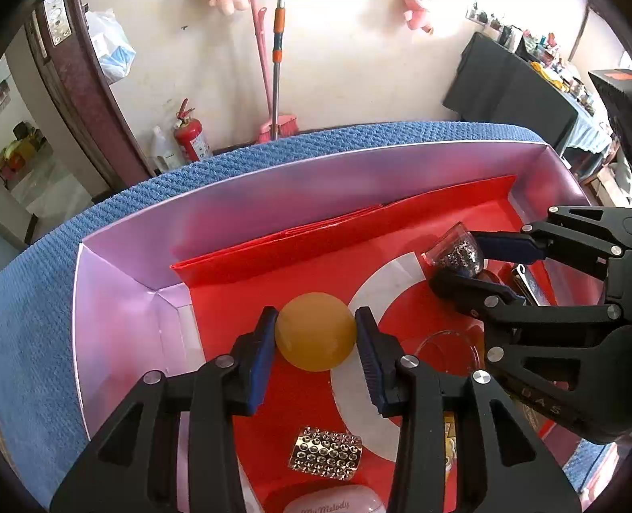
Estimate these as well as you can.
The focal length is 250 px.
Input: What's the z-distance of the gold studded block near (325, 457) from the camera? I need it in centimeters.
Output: ~8.1 centimetres
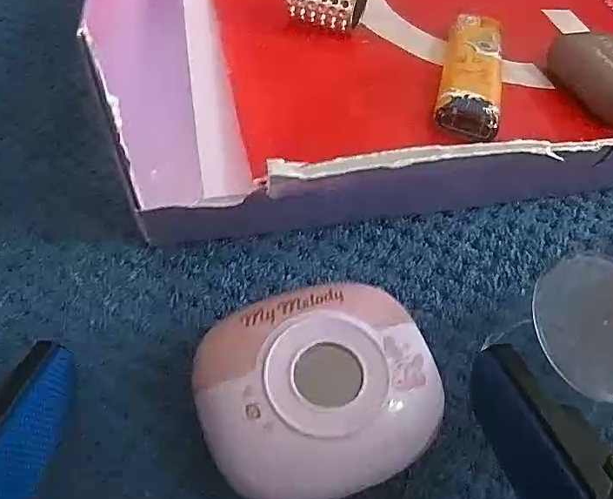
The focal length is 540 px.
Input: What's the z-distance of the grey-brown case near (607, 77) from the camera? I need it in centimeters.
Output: ~18.5 centimetres
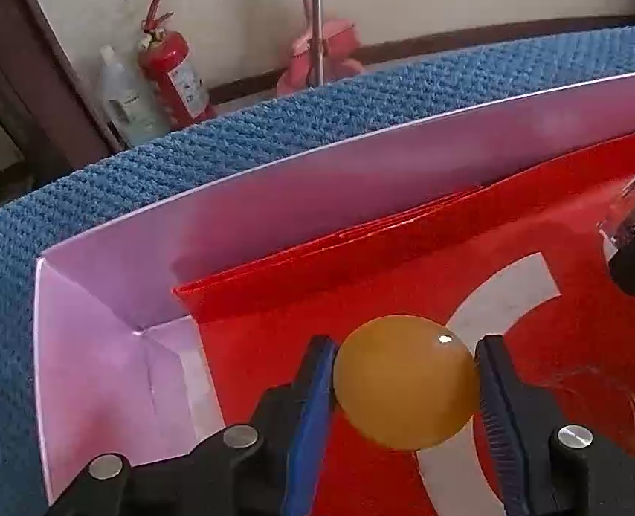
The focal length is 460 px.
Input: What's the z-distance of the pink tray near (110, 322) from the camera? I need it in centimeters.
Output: ~15.5 centimetres
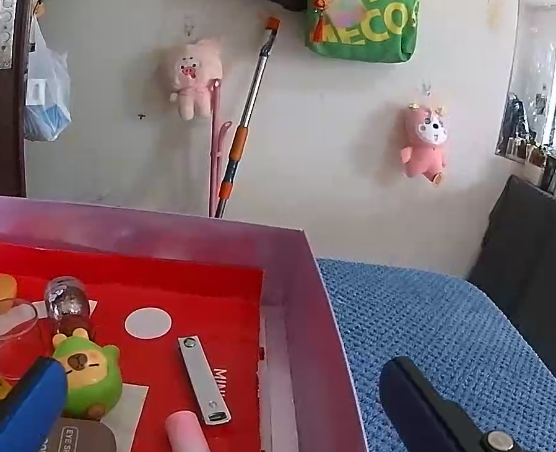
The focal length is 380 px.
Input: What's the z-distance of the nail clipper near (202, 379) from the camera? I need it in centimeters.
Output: ~19.6 centimetres
